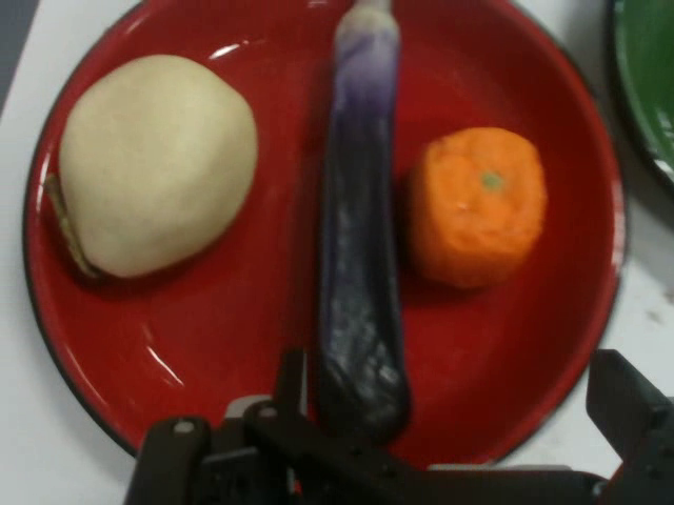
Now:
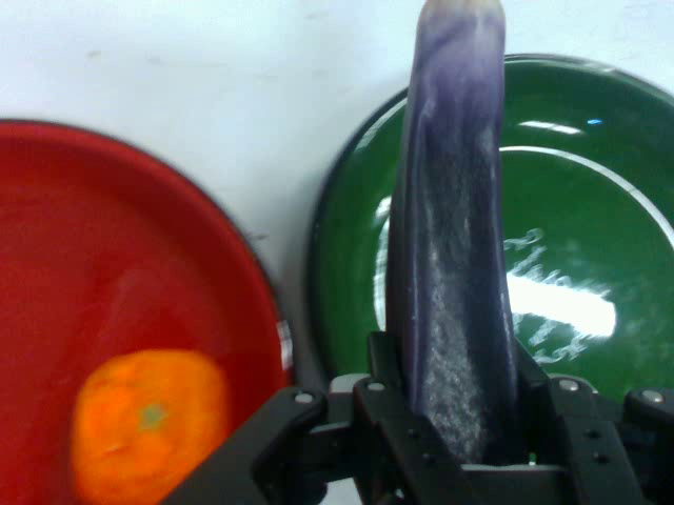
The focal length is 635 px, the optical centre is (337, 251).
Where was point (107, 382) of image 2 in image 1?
[448, 152]
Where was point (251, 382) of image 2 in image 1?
[554, 169]
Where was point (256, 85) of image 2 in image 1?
out of view
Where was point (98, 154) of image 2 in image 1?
out of view
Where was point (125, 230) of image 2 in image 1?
[410, 46]
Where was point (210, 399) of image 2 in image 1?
[535, 171]
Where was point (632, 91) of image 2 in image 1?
out of view
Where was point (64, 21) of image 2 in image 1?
out of view
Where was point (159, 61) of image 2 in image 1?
out of view
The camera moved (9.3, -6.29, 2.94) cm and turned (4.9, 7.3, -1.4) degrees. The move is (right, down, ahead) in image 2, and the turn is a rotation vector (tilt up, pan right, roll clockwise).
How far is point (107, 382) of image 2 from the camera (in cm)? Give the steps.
Match in image 1: (448, 152)
Lens distortion: small
Corrected for the turn = (448, 152) rotated by (-4.9, -7.3, 1.4) degrees = (367, 210)
Shift in x = 367 - 107 = 260 px
Pixels from centre = 367 - 337 = 30 px
Depth = (focal length * move right - pixels from centre * move ahead) / shift = (635 * 9.3 - 30 * 2.94) / 260 = (5905.5 - 88.2) / 260 = 5817.3 / 260 = 22.4 cm
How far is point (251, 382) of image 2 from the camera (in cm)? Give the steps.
Match in image 1: (554, 169)
Lens distortion: small
Corrected for the turn = (554, 169) rotated by (-4.9, -7.3, 1.4) degrees = (467, 230)
Shift in x = 467 - 251 = 216 px
Pixels from centre = 467 - 337 = 130 px
Depth = (focal length * move right - pixels from centre * move ahead) / shift = (635 * 9.3 - 130 * 2.94) / 216 = (5905.5 - 382.2) / 216 = 5523.3 / 216 = 25.6 cm
